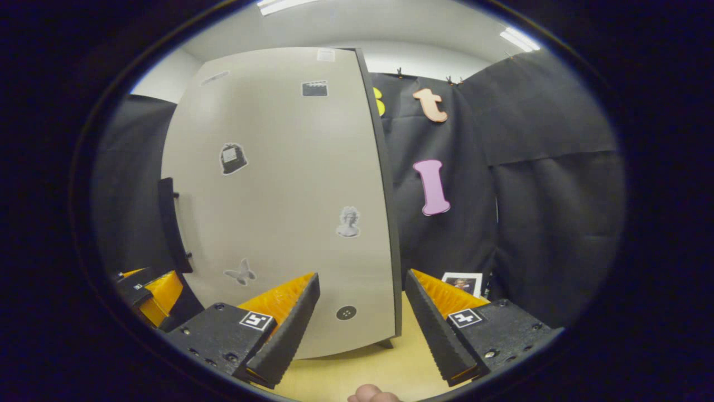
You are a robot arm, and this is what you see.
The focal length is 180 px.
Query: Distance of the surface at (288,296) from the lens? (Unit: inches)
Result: 4.2 inches
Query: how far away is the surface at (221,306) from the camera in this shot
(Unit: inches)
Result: 2.7 inches
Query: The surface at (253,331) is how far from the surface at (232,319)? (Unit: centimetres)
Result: 1.6 centimetres
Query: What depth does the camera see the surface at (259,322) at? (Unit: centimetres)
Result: 6.4 centimetres
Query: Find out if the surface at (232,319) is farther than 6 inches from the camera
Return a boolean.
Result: false
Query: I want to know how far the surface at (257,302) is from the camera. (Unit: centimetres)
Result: 9.2 centimetres
